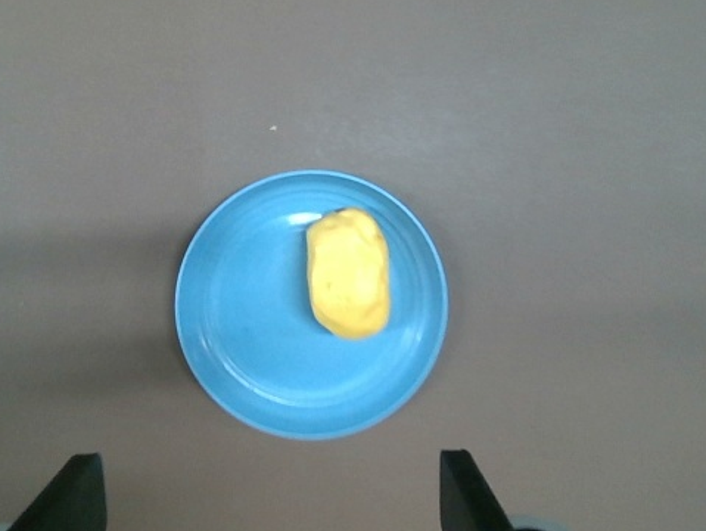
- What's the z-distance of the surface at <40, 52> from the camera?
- Around 39.0 cm
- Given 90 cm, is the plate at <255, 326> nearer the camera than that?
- Yes
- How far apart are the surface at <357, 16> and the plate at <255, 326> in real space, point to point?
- Around 24.0 cm
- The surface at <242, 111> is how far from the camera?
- Around 41.2 cm
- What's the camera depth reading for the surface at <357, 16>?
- Around 41.3 cm
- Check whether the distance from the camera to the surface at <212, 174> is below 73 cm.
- Yes
